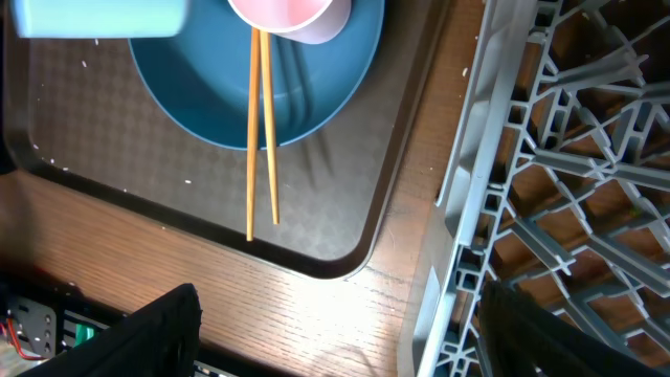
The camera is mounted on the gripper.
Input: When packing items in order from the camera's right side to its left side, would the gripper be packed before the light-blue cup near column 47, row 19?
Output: Yes.
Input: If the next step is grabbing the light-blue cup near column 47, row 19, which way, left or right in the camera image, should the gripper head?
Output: Left.
